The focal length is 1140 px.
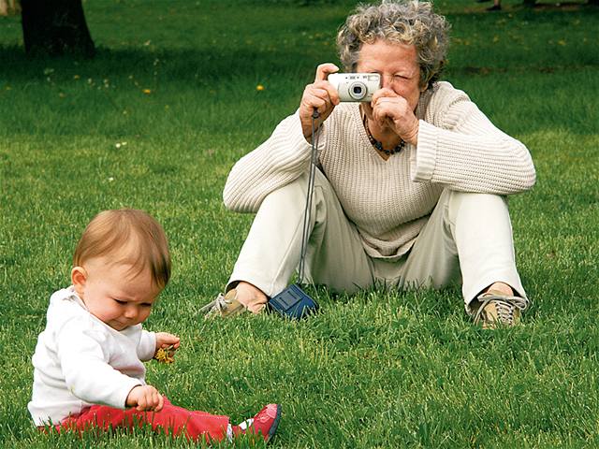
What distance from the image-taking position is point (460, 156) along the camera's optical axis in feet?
13.3

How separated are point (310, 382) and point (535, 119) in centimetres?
661

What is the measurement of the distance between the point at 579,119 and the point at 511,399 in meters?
6.67

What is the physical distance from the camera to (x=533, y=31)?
1828cm

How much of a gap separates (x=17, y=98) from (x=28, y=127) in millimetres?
1099

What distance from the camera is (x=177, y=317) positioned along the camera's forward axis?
4.24 m

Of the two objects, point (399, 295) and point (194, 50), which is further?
point (194, 50)

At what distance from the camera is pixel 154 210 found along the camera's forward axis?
6.41 meters

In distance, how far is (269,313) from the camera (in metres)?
4.19

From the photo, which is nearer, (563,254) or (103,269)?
(103,269)

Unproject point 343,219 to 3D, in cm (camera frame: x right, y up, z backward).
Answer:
(17, 2, -438)

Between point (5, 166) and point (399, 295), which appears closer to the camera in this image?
point (399, 295)

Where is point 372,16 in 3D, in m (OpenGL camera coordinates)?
(0.27, 0.75, -4.12)

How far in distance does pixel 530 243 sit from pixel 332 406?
249 cm

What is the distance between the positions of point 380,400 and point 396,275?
4.24 ft

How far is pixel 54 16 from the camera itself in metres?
13.0

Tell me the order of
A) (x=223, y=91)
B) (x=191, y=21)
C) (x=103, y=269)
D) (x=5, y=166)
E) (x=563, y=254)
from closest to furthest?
(x=103, y=269)
(x=563, y=254)
(x=5, y=166)
(x=223, y=91)
(x=191, y=21)

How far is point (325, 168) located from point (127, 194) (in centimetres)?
283

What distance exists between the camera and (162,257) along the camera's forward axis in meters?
2.82

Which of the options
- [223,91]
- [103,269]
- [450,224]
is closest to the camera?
[103,269]

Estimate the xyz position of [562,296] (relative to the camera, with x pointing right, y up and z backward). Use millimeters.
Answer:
(1022, -281, -4414)

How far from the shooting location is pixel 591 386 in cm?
332

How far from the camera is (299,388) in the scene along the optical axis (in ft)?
11.2
